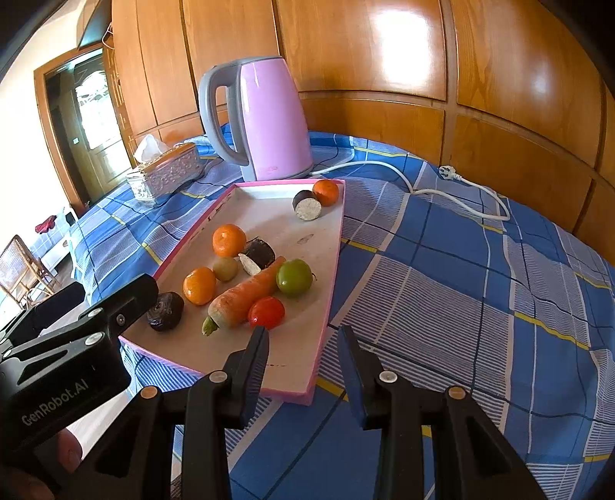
1. Tell me: right or left, which way does the dark round fruit at [163, 316] have to move to be centred across the width of the photo?
right
2. Does moving the pink electric kettle to where the red tomato at [265, 313] is mean moving it farther from the camera or closer to the camera?
closer
3. Which way, closer to the camera or farther from it, must the carrot be carried to arrive at the pink electric kettle?
farther
4. one word, left or right: which side of the green fruit at [293, 278] is the dark round fruit at [163, 316] on in the picture?
left
5. Is the green fruit at [293, 278] wider than 2 centimeters across? Return a boolean.
True
6. Which direction in the image, down or up, should the pink electric kettle be moved toward the green fruit at [293, 278]?
down
7. in this photo, which way does the dark round fruit at [163, 316] have to slide to end up at the red tomato at [265, 313]: right or left?
right
8. In the frame, is the dark round fruit at [163, 316] to the right or to the left of the pink electric kettle?
left
